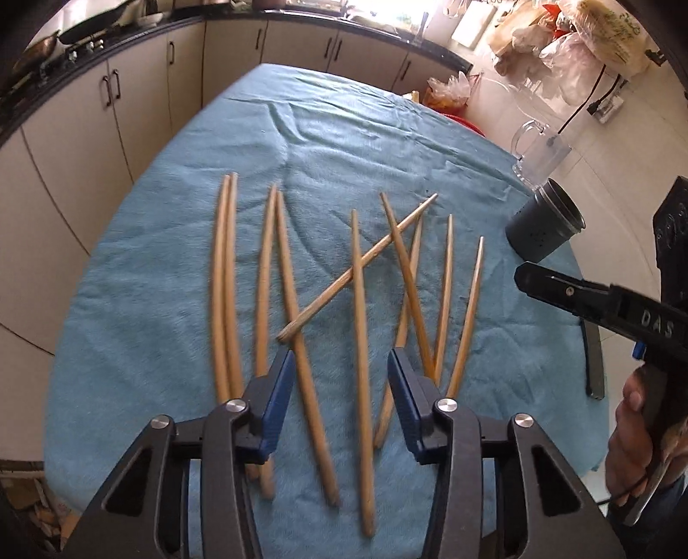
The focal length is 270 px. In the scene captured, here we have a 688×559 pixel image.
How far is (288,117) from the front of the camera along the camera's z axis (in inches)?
11.24

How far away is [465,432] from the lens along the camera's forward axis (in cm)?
6.2

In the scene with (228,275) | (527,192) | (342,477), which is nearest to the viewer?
(342,477)

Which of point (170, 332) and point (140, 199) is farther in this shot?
point (140, 199)

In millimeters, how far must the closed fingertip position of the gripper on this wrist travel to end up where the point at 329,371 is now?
36

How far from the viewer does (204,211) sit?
0.19 meters

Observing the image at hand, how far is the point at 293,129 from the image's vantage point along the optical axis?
273 mm

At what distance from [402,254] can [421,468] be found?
0.16 meters

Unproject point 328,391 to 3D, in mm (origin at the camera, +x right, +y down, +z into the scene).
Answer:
(-8, 64, 154)

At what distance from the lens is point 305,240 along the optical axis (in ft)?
0.66

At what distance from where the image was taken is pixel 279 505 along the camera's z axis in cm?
10.8

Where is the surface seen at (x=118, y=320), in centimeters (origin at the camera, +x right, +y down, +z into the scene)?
(-14.9, 2.2, 12.8)

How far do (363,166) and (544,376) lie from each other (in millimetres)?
310

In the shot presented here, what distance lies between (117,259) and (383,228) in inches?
8.95

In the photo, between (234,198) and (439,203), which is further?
(439,203)

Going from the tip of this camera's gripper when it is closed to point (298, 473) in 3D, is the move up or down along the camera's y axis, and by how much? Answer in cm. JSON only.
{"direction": "down", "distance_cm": 7.2}

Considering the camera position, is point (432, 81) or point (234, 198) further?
point (432, 81)

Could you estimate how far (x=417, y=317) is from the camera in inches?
7.24

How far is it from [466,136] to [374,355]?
0.52 m

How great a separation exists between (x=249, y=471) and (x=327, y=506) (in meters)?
0.05

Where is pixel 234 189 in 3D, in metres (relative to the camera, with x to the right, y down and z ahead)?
(-0.091, -0.083, 0.202)

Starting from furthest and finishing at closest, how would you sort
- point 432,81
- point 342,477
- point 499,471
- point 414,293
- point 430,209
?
point 432,81, point 430,209, point 414,293, point 342,477, point 499,471

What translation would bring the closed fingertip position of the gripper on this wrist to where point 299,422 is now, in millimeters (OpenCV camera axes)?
(-24, 44, 8)

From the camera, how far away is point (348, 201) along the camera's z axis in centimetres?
23.7

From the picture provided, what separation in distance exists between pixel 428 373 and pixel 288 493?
0.12 meters

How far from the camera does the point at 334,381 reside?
0.16 meters

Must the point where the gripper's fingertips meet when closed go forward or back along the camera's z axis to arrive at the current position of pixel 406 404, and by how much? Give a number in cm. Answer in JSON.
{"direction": "back", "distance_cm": 4.8}
